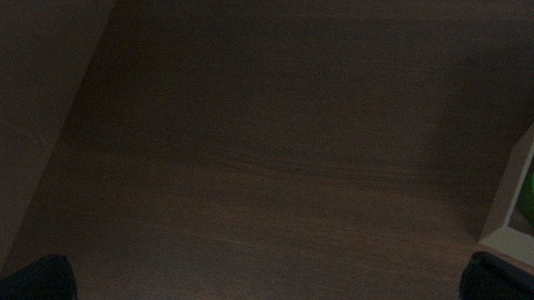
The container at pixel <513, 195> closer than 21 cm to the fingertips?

no

